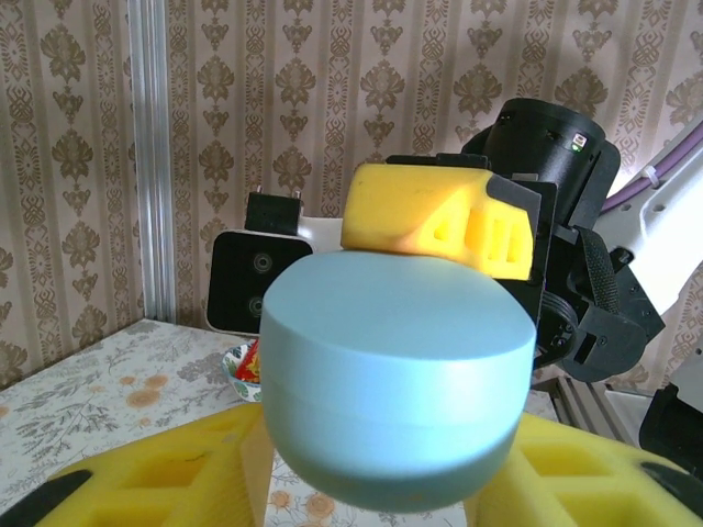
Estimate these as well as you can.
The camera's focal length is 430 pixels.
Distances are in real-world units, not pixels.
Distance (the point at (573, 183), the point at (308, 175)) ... 54cm.
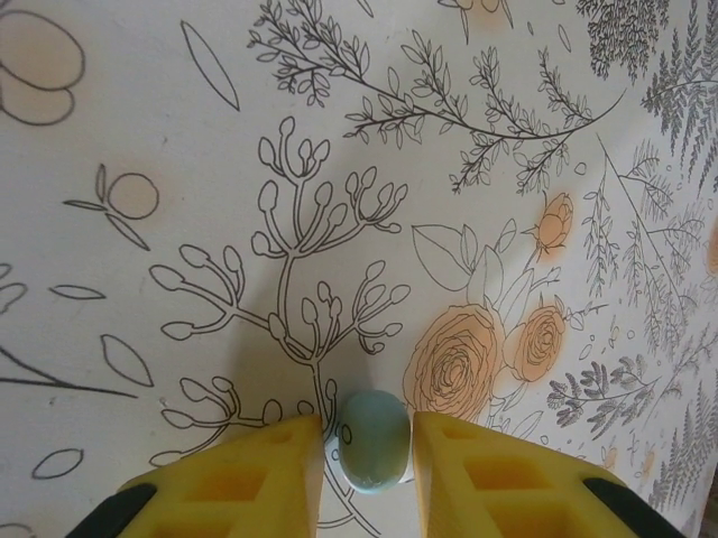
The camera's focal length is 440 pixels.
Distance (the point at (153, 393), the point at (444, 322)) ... 7cm.
